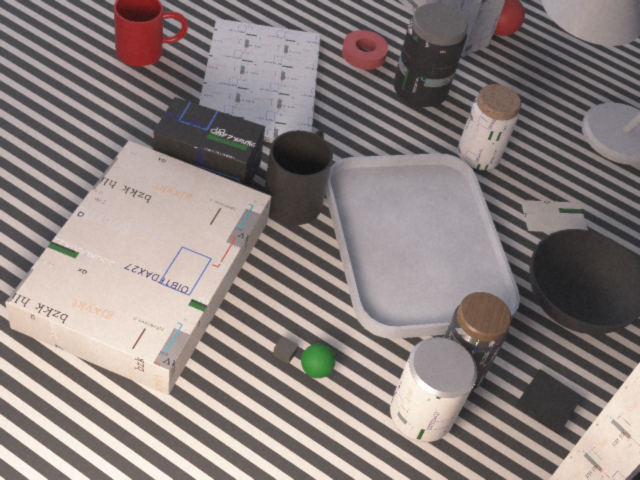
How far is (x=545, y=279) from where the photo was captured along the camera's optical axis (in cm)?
122.7

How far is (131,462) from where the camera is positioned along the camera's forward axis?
1.007 metres

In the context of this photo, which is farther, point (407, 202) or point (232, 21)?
point (232, 21)

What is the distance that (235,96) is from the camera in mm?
1356

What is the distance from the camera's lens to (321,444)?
105.1cm

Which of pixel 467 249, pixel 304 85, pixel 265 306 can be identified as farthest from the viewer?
pixel 304 85

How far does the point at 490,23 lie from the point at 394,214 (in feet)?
1.312

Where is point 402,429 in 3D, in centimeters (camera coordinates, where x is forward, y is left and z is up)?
(106.4, -9.2, -21.2)

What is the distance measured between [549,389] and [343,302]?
266 mm

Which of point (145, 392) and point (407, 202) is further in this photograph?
point (407, 202)

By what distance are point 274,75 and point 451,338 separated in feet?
1.746

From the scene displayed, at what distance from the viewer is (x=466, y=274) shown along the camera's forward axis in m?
1.223

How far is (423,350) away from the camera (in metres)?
1.013

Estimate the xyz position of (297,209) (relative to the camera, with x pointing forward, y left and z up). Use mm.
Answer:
(1213, 29, 39)

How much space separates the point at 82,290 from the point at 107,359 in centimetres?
8.3

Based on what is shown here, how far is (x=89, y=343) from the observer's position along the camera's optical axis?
1.041m

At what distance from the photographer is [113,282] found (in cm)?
107.9
